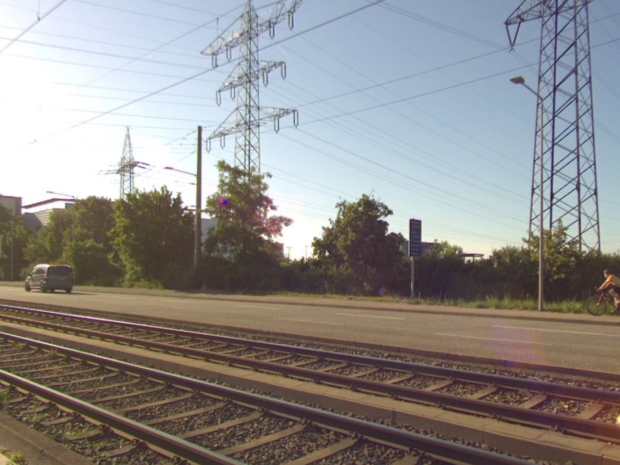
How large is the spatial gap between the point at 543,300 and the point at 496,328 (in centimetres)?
743

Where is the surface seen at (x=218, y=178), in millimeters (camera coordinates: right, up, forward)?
(-6366, 3661, 37213)

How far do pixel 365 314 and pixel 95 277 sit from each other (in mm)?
37581

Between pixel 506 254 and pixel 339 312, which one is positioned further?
pixel 506 254

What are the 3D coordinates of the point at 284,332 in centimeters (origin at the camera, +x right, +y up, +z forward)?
(-61, -236, 1260)

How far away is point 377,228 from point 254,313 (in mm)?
11074

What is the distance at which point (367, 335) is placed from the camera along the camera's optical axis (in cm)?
1219

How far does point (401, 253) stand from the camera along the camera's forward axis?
28.7 m

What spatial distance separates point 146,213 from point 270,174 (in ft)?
35.2

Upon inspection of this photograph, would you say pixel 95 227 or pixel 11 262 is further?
pixel 11 262

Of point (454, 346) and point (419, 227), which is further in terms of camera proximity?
point (419, 227)

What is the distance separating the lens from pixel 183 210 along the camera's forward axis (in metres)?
42.9

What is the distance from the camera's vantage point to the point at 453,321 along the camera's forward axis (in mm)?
16381

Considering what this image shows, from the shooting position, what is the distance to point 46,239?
242 ft

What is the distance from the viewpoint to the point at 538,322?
16308 millimetres

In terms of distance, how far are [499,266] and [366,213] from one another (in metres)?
7.89

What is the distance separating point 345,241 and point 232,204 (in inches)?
477

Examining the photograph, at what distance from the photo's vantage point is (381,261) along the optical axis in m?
28.1

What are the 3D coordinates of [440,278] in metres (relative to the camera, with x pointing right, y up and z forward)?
(6.57, -2.22, 25.95)

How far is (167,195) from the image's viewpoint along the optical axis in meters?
42.5

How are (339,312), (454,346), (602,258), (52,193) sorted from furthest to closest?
(52,193) → (602,258) → (339,312) → (454,346)

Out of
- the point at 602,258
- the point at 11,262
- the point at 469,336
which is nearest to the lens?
the point at 469,336

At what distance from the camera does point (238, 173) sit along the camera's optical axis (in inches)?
1444
